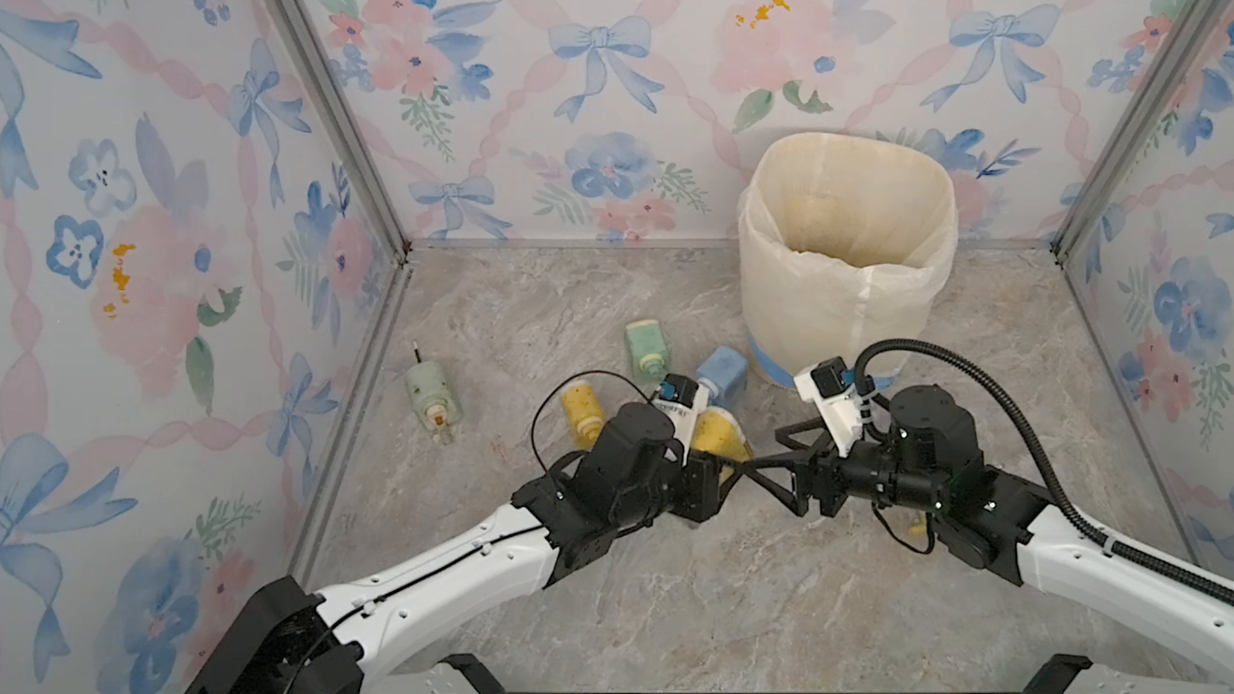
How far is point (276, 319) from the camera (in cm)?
90.8
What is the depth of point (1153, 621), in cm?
49.3
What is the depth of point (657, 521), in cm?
71.0
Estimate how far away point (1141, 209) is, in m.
1.076
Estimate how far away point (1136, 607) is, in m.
0.503
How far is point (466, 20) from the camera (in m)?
0.952
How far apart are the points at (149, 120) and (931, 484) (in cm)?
82.1
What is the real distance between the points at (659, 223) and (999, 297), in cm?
59.1
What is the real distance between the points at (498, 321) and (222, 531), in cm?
46.3
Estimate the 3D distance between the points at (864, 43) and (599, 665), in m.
0.879
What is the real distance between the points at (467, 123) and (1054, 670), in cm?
103.2
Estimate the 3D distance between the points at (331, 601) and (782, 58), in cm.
86.2
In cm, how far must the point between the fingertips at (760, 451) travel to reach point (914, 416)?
20.2
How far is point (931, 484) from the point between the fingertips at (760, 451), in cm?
20.2
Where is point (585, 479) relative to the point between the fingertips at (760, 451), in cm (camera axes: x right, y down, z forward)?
-17.3, 0.2, -12.2
